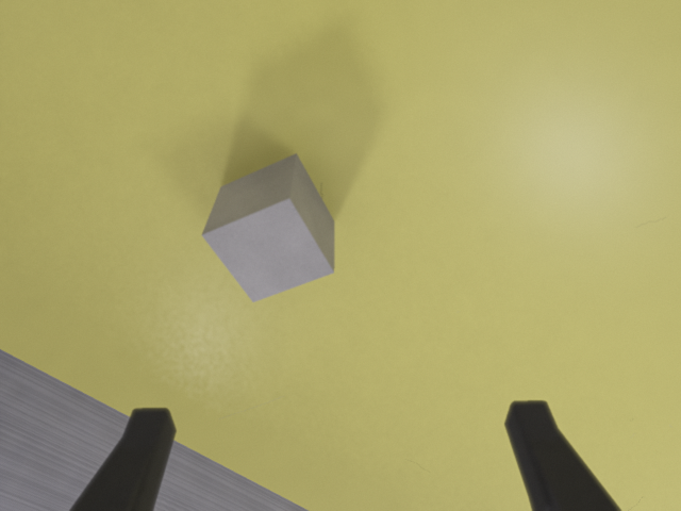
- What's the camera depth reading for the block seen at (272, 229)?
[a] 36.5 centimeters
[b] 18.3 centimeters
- [b]
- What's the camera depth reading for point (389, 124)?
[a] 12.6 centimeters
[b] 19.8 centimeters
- [b]
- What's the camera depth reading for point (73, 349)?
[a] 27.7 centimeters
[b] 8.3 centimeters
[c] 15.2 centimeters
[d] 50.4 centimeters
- [a]
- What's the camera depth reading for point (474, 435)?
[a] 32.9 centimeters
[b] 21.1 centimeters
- [a]
